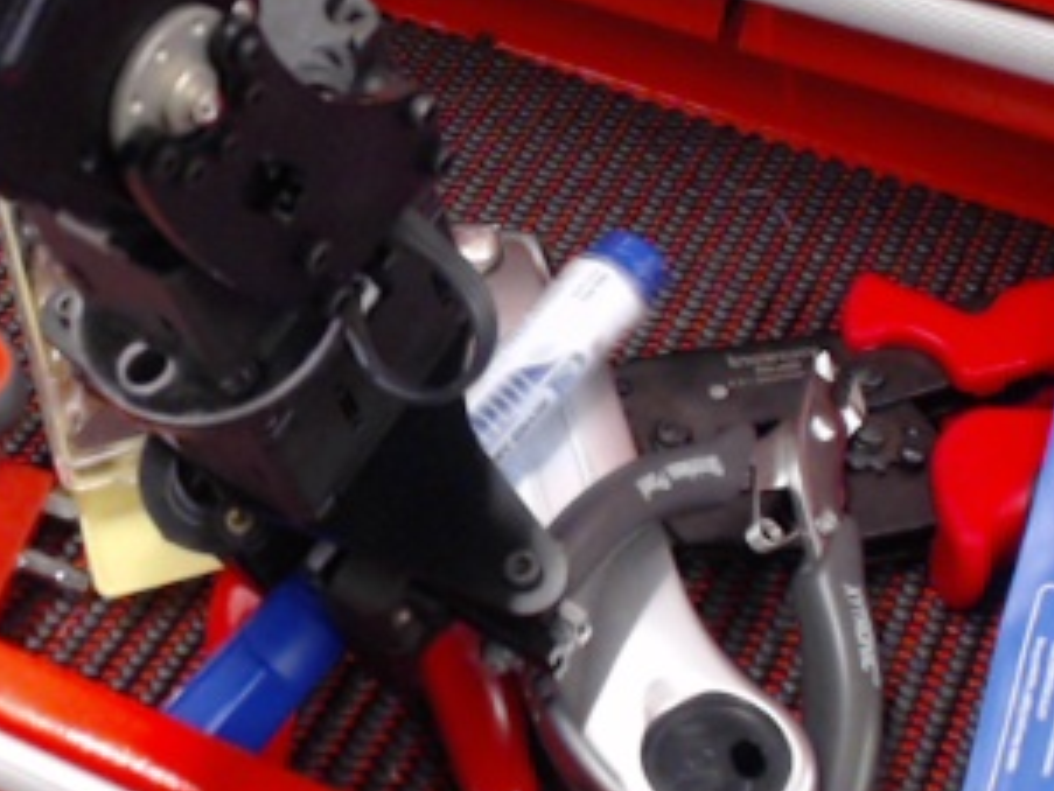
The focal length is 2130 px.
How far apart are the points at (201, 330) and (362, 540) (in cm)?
6.4
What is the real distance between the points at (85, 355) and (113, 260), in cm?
3.0
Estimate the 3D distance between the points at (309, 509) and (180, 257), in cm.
7.5
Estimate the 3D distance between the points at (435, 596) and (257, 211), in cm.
10.5
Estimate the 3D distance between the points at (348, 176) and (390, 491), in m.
0.075
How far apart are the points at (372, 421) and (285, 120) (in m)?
0.091
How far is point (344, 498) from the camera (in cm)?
32.8
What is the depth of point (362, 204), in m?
0.273
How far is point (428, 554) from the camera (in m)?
0.320
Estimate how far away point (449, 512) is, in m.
0.323
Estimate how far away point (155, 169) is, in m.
0.229
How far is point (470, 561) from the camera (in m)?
0.319
